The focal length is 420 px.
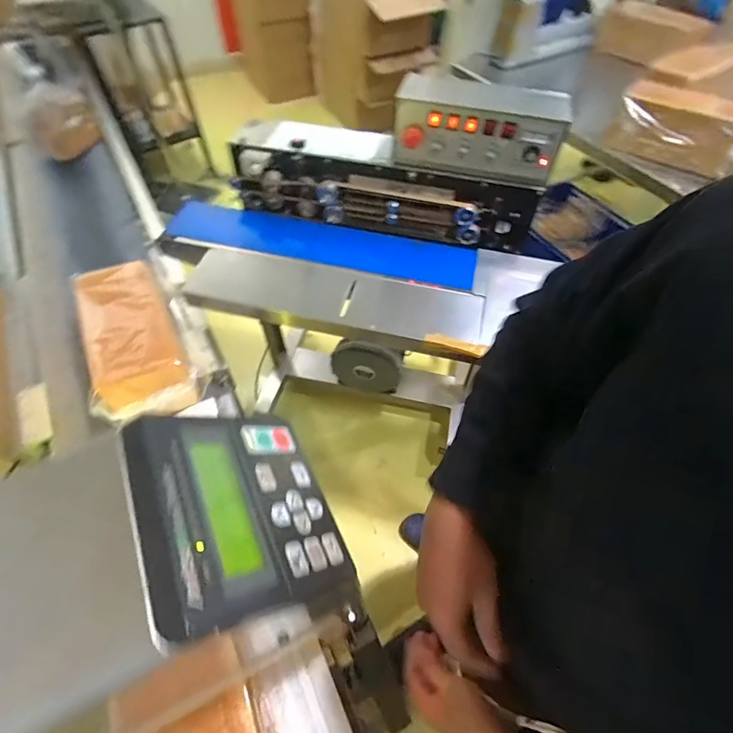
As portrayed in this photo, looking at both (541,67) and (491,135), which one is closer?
(491,135)

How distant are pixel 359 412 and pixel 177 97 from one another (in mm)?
1966

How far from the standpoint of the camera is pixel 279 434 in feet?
1.224

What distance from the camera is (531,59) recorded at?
4.402ft

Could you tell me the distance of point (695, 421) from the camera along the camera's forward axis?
0.970 feet

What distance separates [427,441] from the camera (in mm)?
1478

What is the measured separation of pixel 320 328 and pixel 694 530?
0.679 metres

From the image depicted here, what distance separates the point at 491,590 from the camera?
13.79 inches

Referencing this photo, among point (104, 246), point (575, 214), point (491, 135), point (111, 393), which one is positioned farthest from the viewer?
point (575, 214)

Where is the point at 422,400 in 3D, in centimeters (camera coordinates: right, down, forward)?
(20.4, 12.2, 150.7)

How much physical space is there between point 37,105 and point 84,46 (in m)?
0.845

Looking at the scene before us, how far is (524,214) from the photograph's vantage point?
93.5cm

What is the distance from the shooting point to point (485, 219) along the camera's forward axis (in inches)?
37.59

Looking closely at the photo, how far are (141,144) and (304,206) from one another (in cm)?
164.6

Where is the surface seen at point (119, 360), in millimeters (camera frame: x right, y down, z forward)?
(-423, -10, 711)

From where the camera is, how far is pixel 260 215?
1035mm

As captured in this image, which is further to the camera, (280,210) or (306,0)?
(306,0)

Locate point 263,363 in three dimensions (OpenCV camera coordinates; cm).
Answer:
(-37.2, -1.2, 150.5)

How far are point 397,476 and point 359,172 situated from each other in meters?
0.952

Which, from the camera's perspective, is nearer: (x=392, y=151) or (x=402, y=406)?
(x=392, y=151)

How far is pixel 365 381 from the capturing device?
142.6cm

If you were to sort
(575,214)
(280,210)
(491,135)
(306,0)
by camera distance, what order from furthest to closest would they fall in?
(306,0)
(575,214)
(280,210)
(491,135)

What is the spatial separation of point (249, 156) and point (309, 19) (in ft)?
6.319
